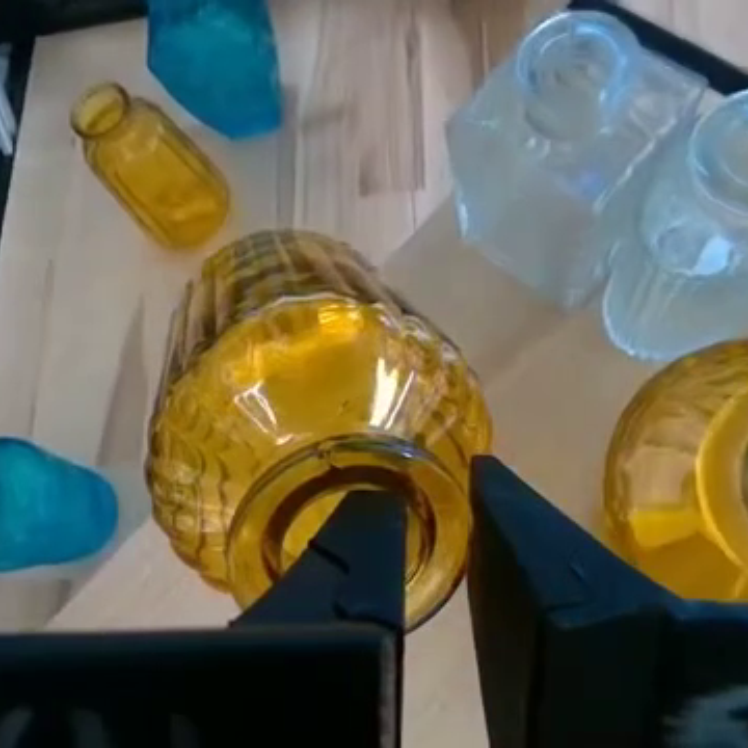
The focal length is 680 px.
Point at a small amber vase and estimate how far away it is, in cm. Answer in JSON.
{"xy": [154, 169], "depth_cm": 39.6}
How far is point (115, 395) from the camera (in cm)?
44.0
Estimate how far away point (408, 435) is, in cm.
10.4
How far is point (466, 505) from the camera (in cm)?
9.6
